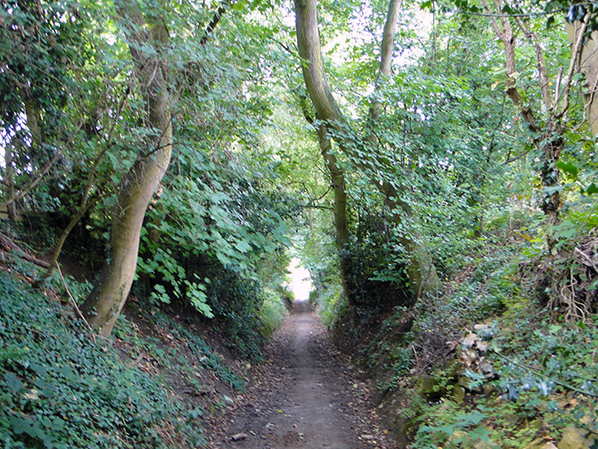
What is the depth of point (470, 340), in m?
6.562
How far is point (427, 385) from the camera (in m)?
6.953
